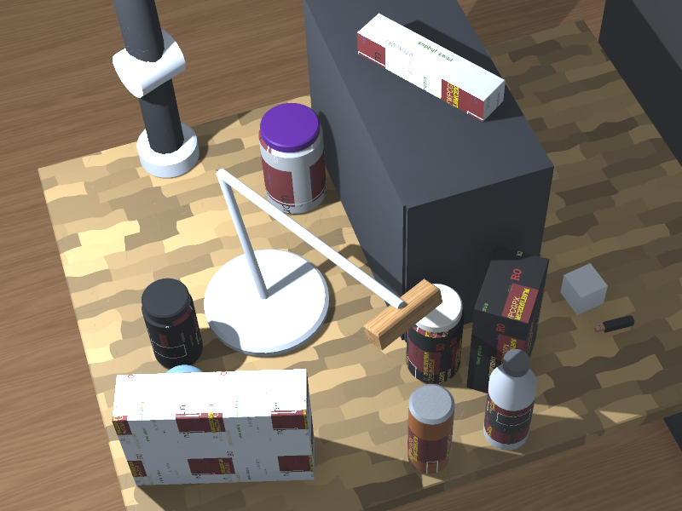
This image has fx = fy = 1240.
Query: How much distance separates the camera from the can at pixel (430, 428)?
Result: 1.42 meters.
Query: Between the plug at pixel (615, 324) and the box at pixel (216, 426), which is further from where the shot was taken?
Result: The plug.
Query: camera to the bottle at pixel (510, 401) distance pls
Result: 1.44 meters.
